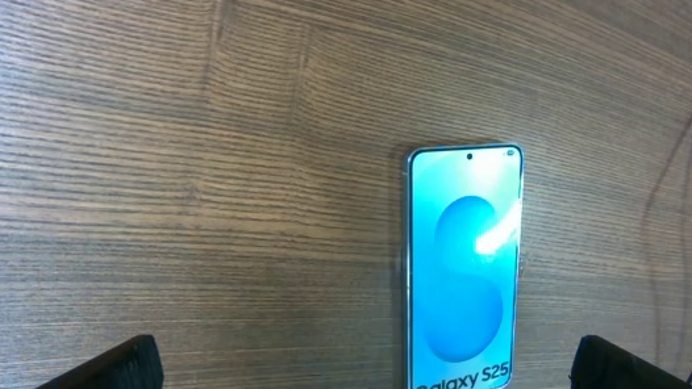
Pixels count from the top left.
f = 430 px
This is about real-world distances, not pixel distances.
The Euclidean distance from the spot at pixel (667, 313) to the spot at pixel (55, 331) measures 39 cm.
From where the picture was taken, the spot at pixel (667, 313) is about 31 cm away.
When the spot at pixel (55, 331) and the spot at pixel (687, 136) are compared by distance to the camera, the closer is the spot at pixel (55, 331).
